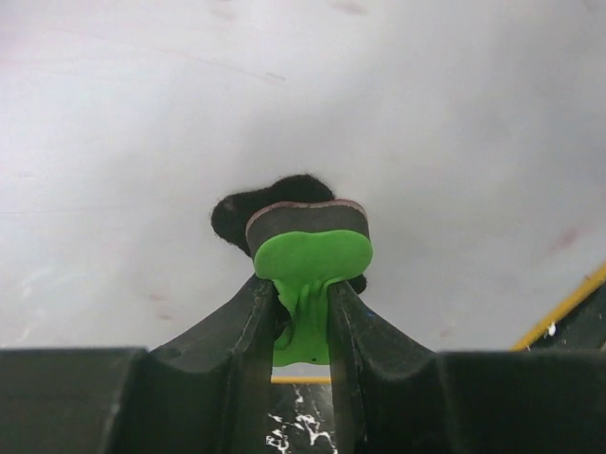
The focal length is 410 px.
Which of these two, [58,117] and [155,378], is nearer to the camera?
[155,378]

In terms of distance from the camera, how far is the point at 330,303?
12.2 centimetres

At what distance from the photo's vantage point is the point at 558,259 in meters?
0.151

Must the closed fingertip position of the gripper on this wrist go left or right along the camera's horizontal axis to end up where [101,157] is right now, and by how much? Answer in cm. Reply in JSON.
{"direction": "left", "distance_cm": 5.4}

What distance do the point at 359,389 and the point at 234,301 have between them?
0.178 feet

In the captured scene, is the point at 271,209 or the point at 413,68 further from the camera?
the point at 271,209

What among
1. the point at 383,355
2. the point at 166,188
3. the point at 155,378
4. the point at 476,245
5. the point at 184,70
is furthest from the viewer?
the point at 476,245

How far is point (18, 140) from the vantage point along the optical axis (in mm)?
107

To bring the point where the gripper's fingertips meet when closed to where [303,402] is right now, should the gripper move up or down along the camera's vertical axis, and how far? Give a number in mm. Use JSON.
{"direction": "down", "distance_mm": 92}

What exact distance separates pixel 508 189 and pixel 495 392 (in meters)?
0.112

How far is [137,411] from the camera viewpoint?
0.038 metres

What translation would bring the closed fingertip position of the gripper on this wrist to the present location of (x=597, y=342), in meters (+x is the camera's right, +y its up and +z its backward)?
(0.201, -0.059, -0.122)

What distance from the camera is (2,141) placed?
10.7 centimetres

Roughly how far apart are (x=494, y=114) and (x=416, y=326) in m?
0.101

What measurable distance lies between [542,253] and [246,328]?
0.382ft

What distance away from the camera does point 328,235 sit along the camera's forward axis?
0.118 meters

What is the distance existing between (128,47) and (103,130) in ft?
0.083

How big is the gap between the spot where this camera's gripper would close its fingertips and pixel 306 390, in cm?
13.9

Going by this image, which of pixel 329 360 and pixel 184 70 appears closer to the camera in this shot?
pixel 184 70

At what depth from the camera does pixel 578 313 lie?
27.3 cm

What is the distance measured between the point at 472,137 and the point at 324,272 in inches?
2.27

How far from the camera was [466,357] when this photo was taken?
33 millimetres

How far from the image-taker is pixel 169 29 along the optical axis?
89 millimetres

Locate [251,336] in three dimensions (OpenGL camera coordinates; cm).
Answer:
(-1.1, -2.4, -8.8)

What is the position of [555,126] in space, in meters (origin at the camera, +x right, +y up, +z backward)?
(0.070, 0.028, -0.112)

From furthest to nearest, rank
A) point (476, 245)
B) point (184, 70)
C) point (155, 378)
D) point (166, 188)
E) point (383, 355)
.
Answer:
point (476, 245) → point (166, 188) → point (184, 70) → point (383, 355) → point (155, 378)

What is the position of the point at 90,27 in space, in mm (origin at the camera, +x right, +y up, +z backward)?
(-46, 43, -88)
